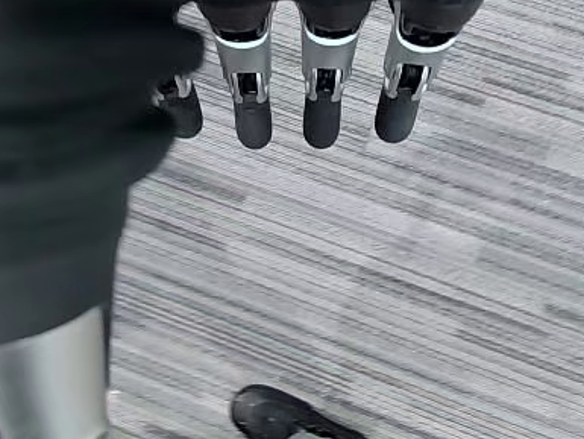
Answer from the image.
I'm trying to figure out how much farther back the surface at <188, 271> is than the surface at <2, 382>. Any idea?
It's 0.551 m deeper.
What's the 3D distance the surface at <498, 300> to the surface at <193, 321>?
I get 0.383 m.
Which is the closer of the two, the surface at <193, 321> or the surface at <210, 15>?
The surface at <210, 15>, by the look of it.
